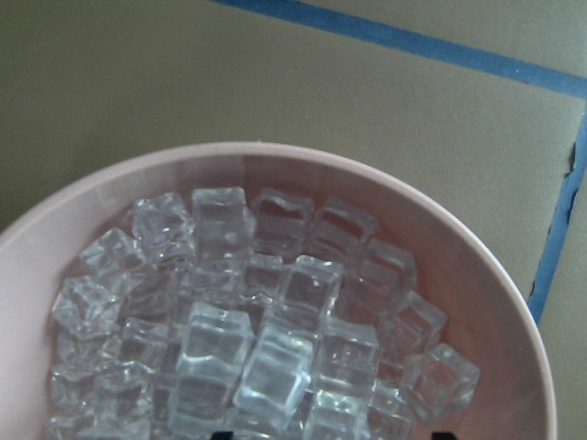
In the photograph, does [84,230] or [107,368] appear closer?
[84,230]

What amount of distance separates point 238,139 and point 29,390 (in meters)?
0.14

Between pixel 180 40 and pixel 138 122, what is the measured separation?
1.77 inches

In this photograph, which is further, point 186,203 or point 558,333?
point 558,333

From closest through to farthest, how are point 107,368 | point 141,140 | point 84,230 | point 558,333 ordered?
point 84,230 < point 107,368 < point 141,140 < point 558,333

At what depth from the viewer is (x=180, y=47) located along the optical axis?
0.682ft

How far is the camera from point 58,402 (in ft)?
0.58

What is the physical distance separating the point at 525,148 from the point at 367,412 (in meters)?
0.16

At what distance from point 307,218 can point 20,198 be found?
0.15 meters

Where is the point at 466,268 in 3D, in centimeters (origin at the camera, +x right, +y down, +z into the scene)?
(5.7, 1.7, 14.2)

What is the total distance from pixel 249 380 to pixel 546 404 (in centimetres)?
10.5

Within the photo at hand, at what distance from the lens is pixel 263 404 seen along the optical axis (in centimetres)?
16.7

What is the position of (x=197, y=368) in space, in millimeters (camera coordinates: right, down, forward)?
(-38, 59, 168)

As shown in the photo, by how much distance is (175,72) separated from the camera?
0.686ft

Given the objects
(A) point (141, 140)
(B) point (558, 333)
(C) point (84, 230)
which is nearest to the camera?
(C) point (84, 230)

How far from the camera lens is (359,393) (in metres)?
0.17

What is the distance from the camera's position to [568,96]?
8.80 inches

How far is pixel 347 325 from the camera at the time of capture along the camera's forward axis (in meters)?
0.17

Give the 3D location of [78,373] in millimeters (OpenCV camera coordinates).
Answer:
(-90, 65, 177)

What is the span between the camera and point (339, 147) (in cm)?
21.9

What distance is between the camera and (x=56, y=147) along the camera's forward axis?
0.688 feet

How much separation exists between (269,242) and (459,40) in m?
0.14

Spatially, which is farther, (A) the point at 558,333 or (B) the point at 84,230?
(A) the point at 558,333
